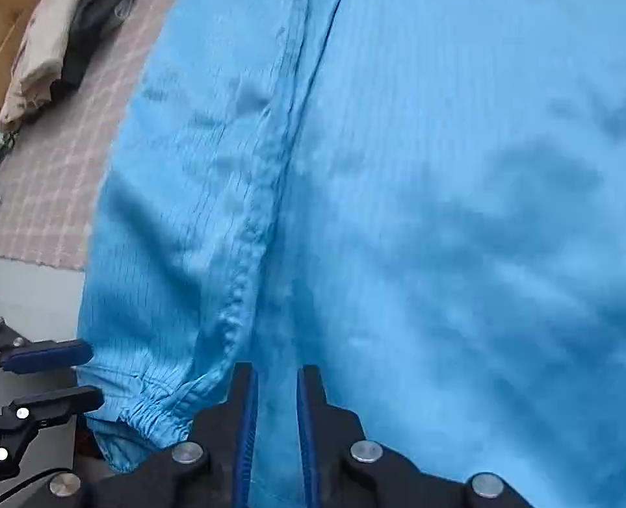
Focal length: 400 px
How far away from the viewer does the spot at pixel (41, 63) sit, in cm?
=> 33.7 centimeters
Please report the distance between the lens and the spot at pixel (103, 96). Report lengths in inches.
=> 14.0 inches
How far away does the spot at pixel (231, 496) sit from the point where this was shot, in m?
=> 0.071 meters
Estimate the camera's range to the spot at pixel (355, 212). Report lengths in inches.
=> 7.0 inches
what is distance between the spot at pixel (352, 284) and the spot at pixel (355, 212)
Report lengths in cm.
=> 3.3 centimeters
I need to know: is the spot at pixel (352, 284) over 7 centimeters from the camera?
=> Yes
